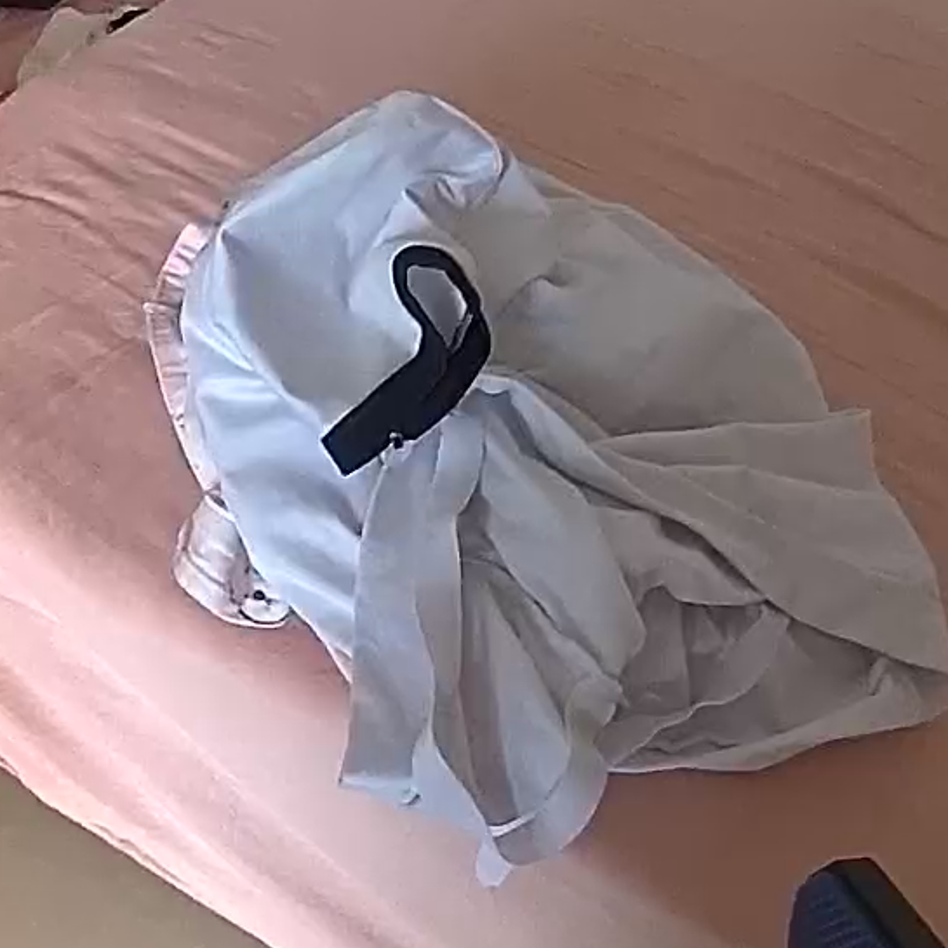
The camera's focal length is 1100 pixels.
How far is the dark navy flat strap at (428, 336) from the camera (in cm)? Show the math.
Physical span ≈ 7.7 cm
Edges: (382, 457), (458, 261)
Span in pixels = sqrt((458 - 382)^2 + (457 - 261)^2) = 210 px
Distance from the camera = focal length * physical span / span in pixels = 1100 * 7.7 / 210 = 40.3 cm
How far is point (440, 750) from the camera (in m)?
0.375
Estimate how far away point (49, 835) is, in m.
0.938
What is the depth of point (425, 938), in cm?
52.1
